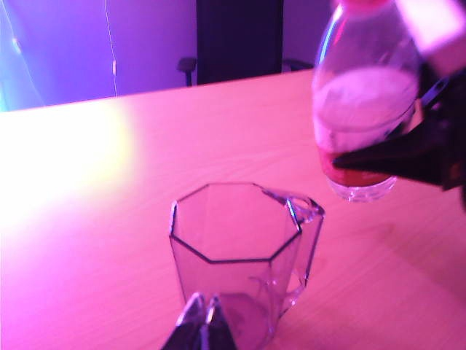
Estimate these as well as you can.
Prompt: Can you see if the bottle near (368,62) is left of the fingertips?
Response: no

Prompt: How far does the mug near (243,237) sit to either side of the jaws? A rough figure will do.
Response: right by 1 cm

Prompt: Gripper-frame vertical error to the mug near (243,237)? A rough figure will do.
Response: down by 8 cm

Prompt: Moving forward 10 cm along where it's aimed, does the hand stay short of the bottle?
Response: yes

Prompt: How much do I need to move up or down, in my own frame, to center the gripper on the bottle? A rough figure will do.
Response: up by 4 cm

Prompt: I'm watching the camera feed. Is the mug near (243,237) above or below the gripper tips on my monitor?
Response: above

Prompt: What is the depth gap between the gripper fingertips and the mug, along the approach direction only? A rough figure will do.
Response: about 13 cm

